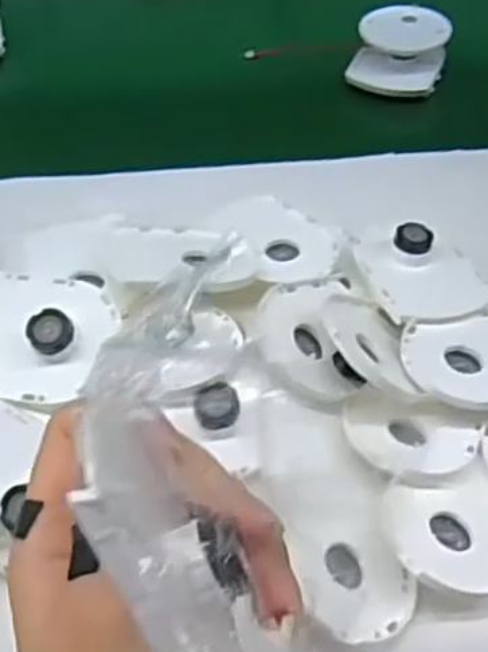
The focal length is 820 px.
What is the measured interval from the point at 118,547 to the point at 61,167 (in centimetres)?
63.7

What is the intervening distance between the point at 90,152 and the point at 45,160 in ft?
0.142

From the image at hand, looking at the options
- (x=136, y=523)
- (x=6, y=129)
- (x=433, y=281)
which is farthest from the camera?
(x=6, y=129)

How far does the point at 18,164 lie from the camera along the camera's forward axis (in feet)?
2.411

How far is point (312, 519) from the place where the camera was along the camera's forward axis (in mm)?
337

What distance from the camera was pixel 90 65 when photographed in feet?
2.430

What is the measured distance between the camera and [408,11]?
0.589 metres

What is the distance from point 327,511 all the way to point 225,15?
65.7 cm

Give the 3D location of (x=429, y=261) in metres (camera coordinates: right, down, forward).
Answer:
(0.095, -0.033, 0.421)

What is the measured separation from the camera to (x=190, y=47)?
2.508 feet

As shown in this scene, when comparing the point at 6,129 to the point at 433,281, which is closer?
the point at 433,281

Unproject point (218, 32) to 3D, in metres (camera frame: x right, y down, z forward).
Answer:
(-0.028, -0.314, 0.864)

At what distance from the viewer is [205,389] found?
35.3 centimetres

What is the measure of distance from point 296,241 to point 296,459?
130 mm

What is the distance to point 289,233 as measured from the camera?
0.434 meters

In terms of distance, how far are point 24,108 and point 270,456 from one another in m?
0.493

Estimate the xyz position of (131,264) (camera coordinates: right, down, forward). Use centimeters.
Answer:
(-5.5, -3.0, 39.9)

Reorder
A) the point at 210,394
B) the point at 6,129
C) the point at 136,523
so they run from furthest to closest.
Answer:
the point at 6,129 > the point at 210,394 > the point at 136,523

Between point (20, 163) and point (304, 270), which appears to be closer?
point (304, 270)

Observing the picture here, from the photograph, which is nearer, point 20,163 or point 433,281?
point 433,281

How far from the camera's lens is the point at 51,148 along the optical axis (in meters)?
0.744

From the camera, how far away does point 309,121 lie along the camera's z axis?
78.1 centimetres

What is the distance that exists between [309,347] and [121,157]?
456 mm
